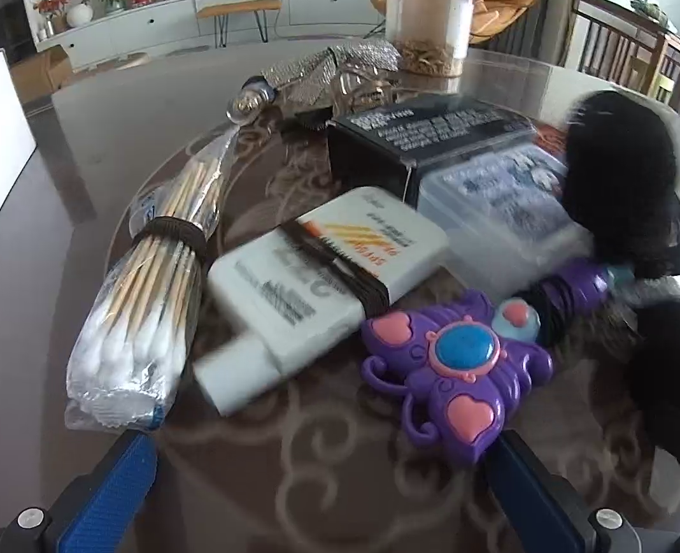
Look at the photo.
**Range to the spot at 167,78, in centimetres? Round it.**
38

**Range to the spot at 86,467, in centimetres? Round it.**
9

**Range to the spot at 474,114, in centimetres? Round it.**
18

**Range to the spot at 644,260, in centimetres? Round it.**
11

